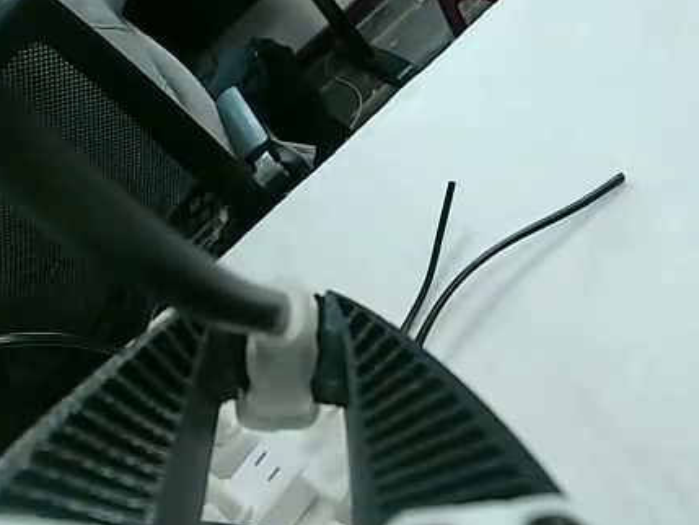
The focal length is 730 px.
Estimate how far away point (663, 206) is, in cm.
28.9
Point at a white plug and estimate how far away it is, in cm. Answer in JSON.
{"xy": [279, 370], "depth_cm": 12.1}
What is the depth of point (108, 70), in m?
0.609
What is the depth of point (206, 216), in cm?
74.4
